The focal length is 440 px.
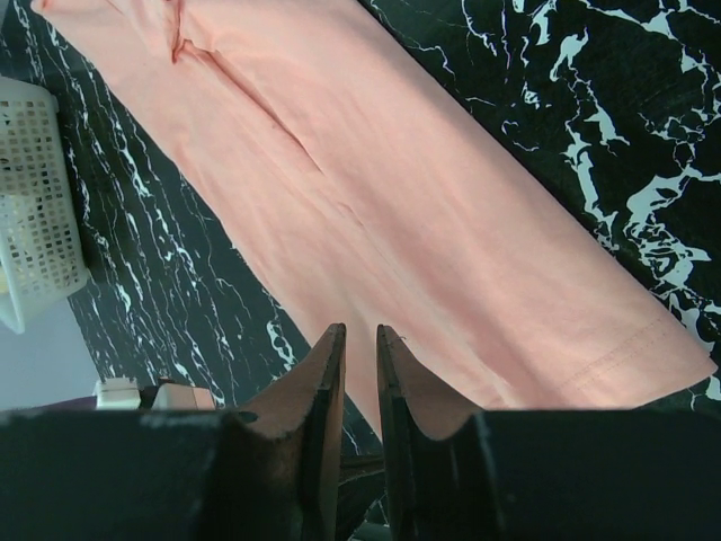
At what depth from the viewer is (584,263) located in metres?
0.222

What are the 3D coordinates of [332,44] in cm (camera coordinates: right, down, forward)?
(-2.0, -14.5, 27.6)

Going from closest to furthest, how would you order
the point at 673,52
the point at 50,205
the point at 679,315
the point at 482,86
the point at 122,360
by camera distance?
the point at 673,52 < the point at 679,315 < the point at 482,86 < the point at 50,205 < the point at 122,360

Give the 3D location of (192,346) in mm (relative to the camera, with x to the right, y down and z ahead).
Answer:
(-203, 84, 517)

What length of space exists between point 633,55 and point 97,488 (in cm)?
23.5

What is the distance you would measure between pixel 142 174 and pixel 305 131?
0.262m

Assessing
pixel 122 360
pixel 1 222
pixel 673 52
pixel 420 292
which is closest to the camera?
pixel 673 52

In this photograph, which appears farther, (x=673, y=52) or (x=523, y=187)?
(x=523, y=187)

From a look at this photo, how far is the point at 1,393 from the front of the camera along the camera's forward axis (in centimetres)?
70.2

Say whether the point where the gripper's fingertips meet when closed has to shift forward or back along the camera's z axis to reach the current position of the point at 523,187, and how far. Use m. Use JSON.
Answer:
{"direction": "forward", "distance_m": 0.082}

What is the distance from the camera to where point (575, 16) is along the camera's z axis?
7.79 inches

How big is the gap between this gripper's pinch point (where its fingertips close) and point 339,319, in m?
0.197

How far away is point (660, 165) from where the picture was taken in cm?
19.4

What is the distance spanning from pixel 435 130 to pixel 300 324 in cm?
19.2

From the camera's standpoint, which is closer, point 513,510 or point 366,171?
point 513,510

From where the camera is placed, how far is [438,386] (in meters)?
0.093

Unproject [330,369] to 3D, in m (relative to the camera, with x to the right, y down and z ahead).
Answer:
(-0.008, 0.022, 0.102)

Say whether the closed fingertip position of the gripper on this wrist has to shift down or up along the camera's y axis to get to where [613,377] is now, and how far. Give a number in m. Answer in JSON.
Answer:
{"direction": "down", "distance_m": 0.033}

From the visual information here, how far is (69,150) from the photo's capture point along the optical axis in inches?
22.88

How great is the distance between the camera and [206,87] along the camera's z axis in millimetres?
360

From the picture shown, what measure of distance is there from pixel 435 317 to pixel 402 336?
33mm

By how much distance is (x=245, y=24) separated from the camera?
0.313 metres

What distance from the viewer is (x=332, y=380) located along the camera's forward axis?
9.6 cm

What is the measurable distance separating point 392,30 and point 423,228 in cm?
11.7

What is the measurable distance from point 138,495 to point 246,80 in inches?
13.93

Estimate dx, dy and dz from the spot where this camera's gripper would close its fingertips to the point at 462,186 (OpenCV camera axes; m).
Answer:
(0.057, -0.070, 0.103)

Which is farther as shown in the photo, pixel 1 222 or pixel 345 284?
pixel 1 222
